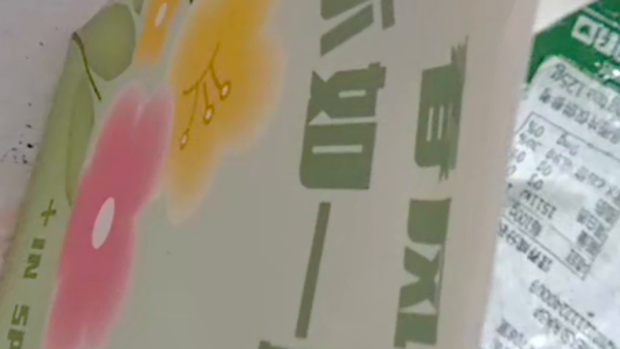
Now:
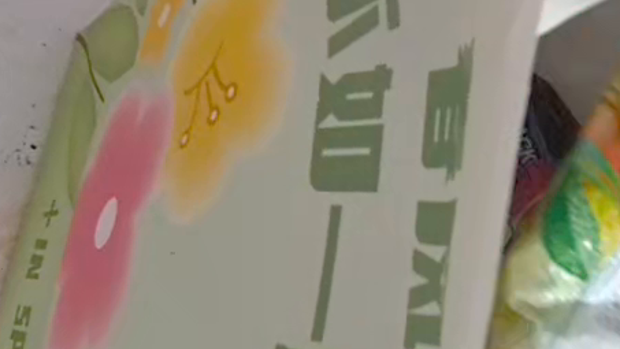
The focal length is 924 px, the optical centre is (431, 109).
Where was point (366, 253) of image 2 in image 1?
[354, 250]
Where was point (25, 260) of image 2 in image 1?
[22, 259]
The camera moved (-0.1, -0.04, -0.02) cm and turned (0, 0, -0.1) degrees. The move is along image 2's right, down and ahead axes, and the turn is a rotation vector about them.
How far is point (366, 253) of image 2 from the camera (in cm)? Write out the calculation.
In image 1: (354, 250)
Lens distortion: small, but non-square pixels can throw off triangulation
Depth by eye: about 11.9 cm
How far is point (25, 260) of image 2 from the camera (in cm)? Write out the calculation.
In image 1: (22, 259)
Lens distortion: small, but non-square pixels can throw off triangulation
Depth by eye: about 27.7 cm
